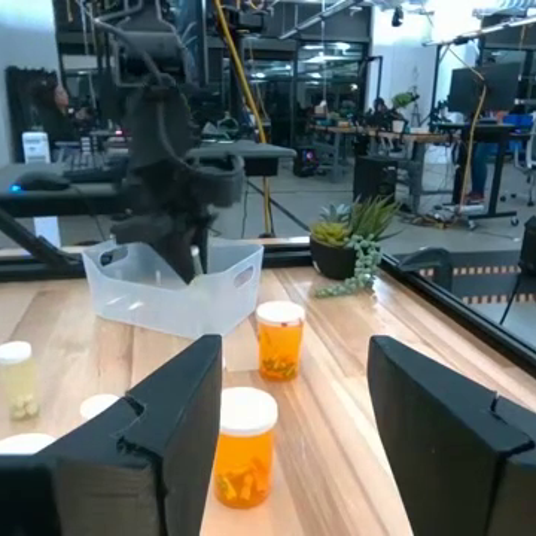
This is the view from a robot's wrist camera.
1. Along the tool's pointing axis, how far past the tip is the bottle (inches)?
5.5 in
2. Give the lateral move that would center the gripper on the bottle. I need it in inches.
0.7 in left
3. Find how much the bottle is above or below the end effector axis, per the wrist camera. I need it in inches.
5.8 in down
